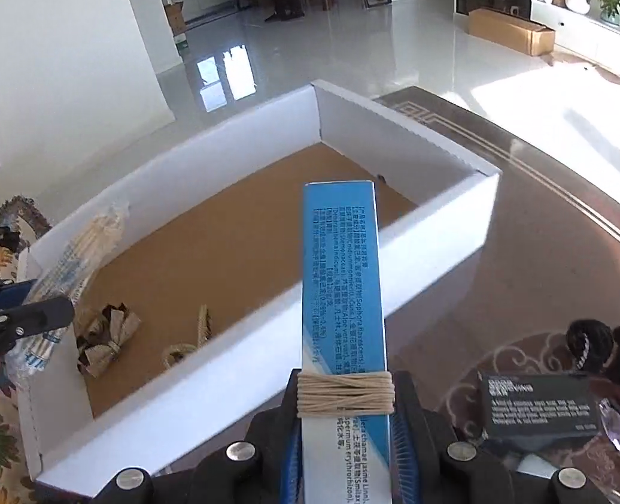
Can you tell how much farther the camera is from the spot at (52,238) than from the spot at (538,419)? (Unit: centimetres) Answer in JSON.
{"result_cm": 17.2}
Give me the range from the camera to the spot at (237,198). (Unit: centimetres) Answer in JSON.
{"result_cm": 50.3}
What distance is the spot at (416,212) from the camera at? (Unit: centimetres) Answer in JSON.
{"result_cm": 28.8}
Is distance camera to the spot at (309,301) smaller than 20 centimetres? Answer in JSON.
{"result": true}
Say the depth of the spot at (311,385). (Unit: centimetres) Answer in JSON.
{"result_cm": 9.1}
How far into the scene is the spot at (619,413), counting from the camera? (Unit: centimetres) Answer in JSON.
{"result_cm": 21.5}
